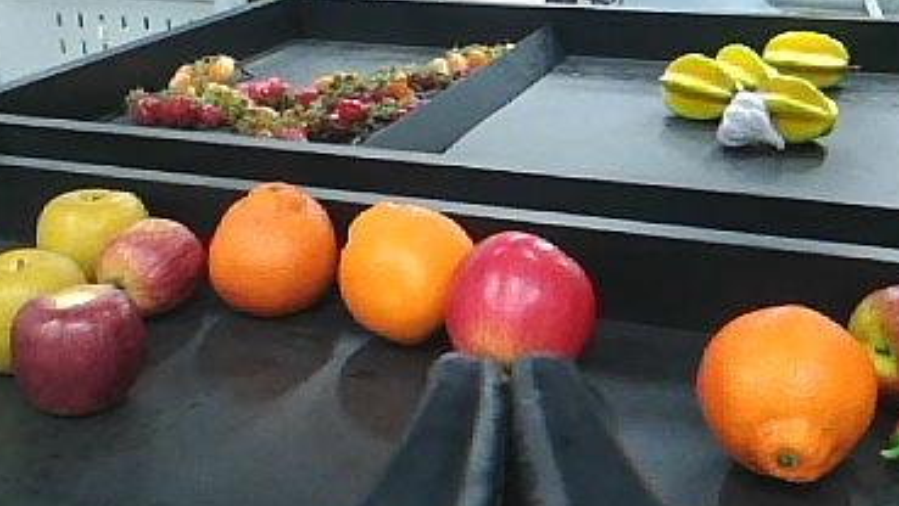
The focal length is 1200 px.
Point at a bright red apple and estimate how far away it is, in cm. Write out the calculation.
Position in the image: (520, 298)
Edges: (453, 280), (596, 321)
Size in pixels = √((596 - 453)² + (321 - 280)²) = 149 px
Real size ≈ 9.4 cm
Distance = focal length × real size / size in pixels = 1200 × 9.4 / 149 = 75.7 cm
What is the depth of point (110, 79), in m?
1.422
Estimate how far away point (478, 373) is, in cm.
11.3
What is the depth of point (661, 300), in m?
0.848
